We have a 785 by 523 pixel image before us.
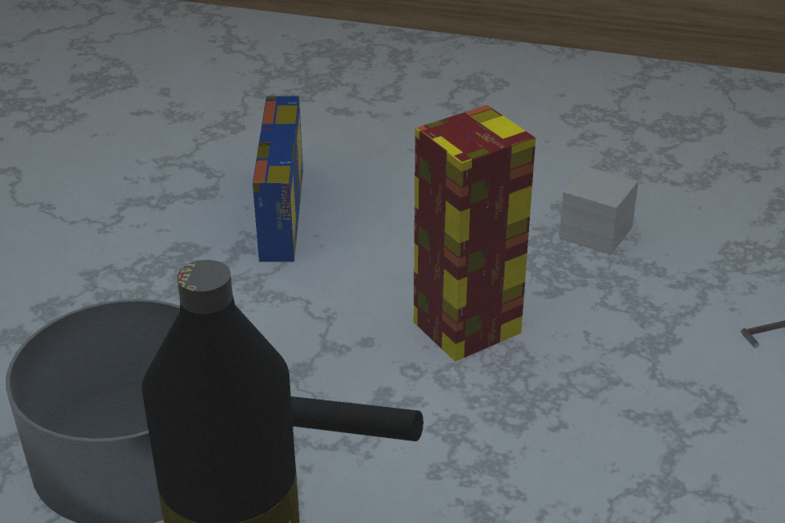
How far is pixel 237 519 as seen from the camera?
74.2 cm

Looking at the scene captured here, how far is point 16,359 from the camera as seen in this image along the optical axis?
3.163ft

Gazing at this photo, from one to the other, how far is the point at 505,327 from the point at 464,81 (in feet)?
1.697

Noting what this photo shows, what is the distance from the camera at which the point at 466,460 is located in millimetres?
1003

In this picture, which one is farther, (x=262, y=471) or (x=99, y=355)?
(x=99, y=355)

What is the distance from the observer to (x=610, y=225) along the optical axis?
122.0cm

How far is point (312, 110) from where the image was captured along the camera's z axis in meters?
1.487

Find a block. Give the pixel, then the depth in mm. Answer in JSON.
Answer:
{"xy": [598, 210], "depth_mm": 1218}

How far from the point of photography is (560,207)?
1.310 m

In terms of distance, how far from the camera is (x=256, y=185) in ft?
3.860

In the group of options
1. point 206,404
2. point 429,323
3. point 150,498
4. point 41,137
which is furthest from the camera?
point 41,137

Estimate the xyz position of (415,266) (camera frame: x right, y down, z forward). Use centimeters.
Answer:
(2.1, 0.5, 110.9)

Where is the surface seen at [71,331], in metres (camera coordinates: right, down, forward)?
(-0.267, 0.058, 1.017)

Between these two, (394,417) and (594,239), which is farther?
(594,239)

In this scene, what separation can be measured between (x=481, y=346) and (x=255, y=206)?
26.3cm

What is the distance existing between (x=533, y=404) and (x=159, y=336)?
12.86 inches

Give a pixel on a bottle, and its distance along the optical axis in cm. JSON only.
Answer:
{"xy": [220, 412], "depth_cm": 69.7}

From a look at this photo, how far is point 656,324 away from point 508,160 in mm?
250

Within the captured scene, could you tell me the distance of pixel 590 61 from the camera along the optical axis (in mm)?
1591
